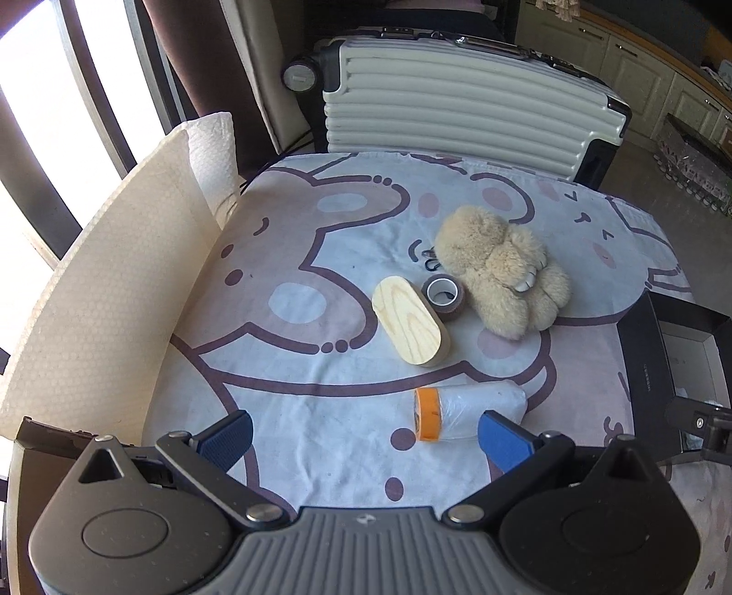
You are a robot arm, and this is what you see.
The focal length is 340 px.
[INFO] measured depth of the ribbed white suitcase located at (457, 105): 0.39 m.
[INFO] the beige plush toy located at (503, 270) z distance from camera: 0.29 m.
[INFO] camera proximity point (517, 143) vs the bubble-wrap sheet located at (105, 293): The bubble-wrap sheet located at (105, 293).
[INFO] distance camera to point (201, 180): 0.39 m.
